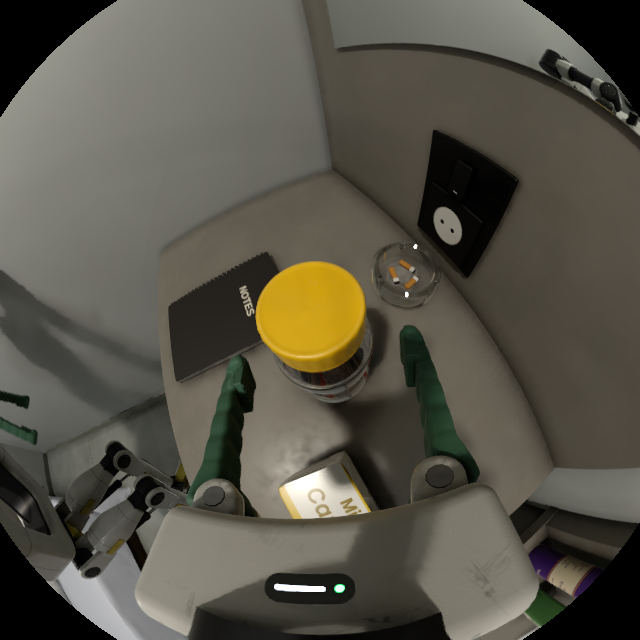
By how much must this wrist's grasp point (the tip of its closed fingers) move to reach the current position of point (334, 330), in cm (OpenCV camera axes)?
(0.4, -2.5, -5.6)

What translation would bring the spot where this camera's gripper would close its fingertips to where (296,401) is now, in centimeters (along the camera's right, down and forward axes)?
(-3.2, 6.9, 9.1)

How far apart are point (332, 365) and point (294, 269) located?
63 mm

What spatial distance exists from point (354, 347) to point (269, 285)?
0.063 metres

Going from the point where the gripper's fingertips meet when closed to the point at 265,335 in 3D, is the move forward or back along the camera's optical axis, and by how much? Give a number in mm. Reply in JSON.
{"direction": "back", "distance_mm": 52}

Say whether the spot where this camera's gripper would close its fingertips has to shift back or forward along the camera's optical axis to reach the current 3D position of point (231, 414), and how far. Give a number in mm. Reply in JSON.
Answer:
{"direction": "back", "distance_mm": 60}

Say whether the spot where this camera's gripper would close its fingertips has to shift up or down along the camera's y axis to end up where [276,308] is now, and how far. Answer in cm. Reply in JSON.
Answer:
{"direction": "up", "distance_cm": 3.7}

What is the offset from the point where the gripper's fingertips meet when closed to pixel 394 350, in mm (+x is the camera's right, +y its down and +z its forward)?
(90, 8, 100)

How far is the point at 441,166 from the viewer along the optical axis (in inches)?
7.68

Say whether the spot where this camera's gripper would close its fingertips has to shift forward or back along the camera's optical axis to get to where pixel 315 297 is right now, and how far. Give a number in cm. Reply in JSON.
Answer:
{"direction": "back", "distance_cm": 4.6}

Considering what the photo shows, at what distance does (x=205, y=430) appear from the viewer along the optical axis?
0.261 meters

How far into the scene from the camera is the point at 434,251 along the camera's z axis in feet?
1.006

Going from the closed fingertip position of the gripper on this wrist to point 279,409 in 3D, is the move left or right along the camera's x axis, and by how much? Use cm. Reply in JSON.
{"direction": "left", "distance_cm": 5.3}

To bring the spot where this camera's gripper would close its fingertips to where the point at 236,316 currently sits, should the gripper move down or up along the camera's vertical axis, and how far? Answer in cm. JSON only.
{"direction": "up", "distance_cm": 3.6}

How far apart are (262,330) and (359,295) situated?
0.187 ft

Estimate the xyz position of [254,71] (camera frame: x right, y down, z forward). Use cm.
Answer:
(-12.1, -45.8, 22.6)

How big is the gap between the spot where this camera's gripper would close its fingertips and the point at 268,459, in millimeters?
166

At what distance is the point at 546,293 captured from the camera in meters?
0.144

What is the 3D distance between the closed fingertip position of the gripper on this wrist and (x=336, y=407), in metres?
0.110

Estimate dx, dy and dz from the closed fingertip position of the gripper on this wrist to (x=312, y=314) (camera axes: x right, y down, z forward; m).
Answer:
(-0.007, -0.034, -0.050)
